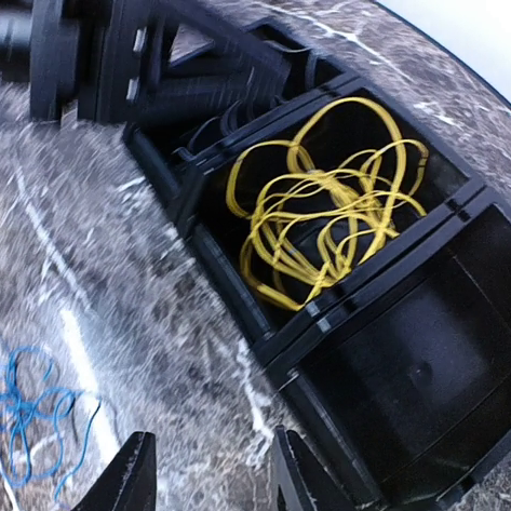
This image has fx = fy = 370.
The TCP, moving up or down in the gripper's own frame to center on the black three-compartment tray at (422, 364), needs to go 7.3 centimetres down.
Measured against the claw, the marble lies left.
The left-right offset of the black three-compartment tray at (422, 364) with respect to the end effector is 14.4 centimetres to the right.
